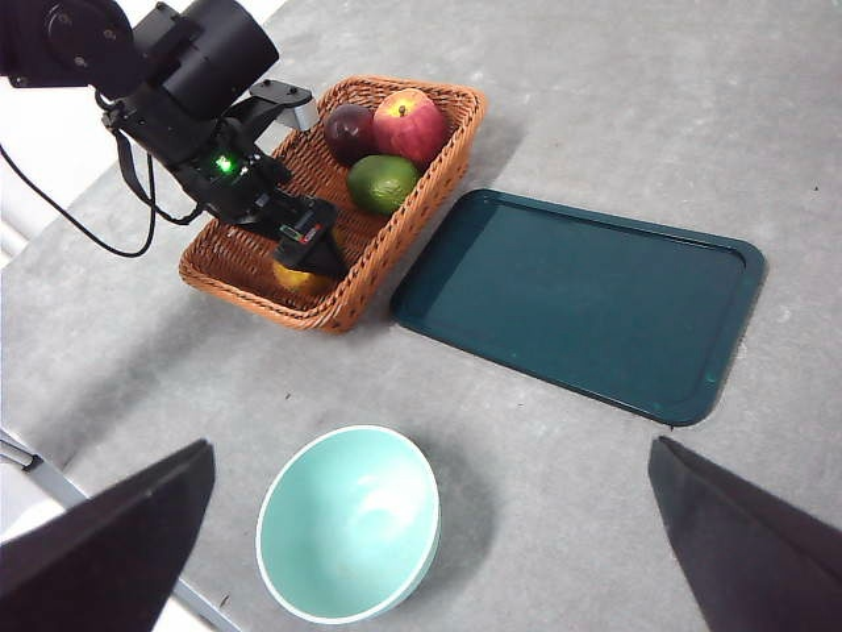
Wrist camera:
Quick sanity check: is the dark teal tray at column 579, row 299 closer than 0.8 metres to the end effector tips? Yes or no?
yes
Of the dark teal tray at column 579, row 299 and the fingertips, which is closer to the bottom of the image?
the fingertips
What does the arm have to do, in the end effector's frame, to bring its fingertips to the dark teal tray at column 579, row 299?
0.117 metres right, then 0.087 metres down, then 0.337 metres forward
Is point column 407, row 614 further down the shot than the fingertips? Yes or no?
yes
